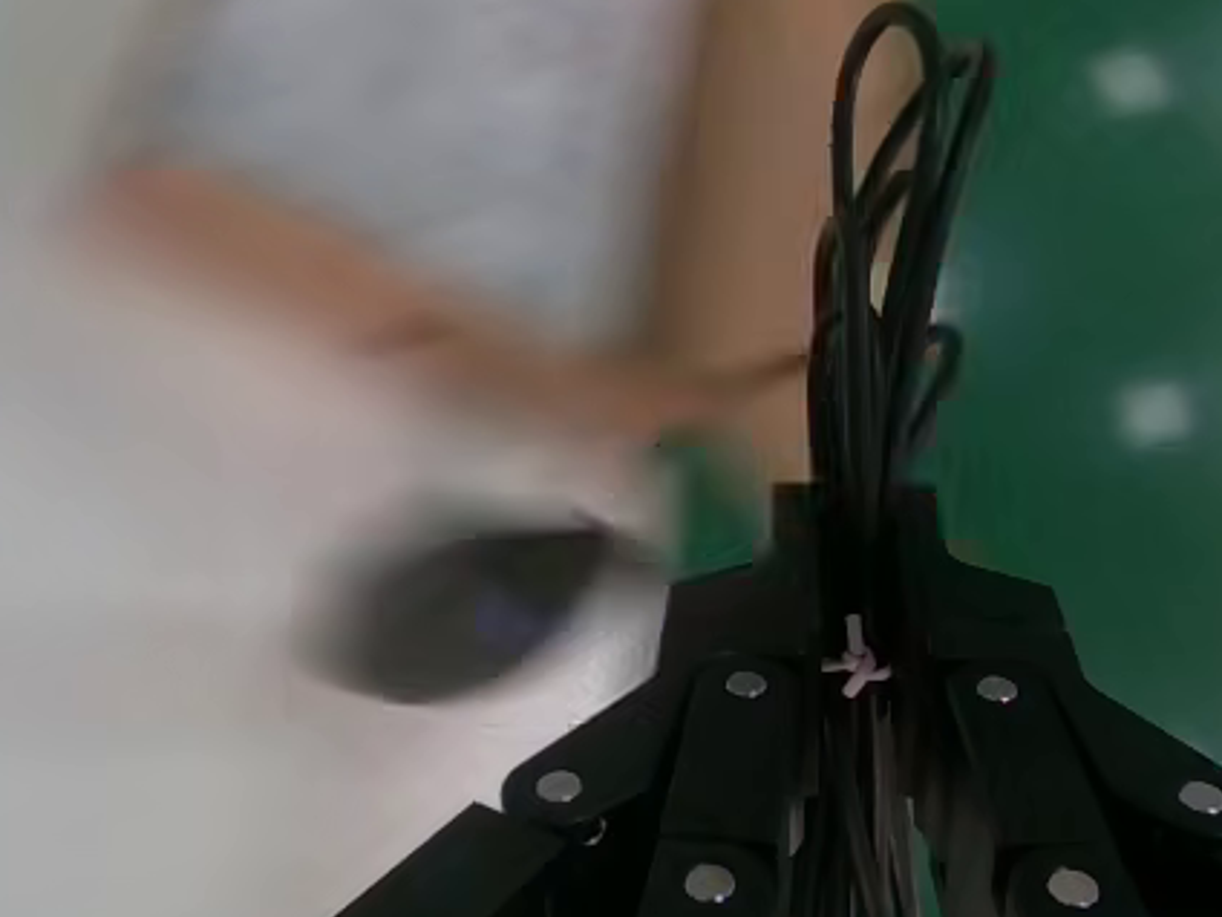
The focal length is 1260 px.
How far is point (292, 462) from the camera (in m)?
0.368
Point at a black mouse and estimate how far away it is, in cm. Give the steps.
Location: (448, 609)
Edges: (306, 652), (598, 581)
Apparent span = sqrt((598 - 306)**2 + (652 - 581)**2) = 301 px
Physical span ~ 9.6 cm
Depth = focal length * physical span / apparent span = 1260 * 9.6 / 301 = 40.2 cm
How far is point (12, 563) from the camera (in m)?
0.318
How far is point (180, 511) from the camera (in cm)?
34.6
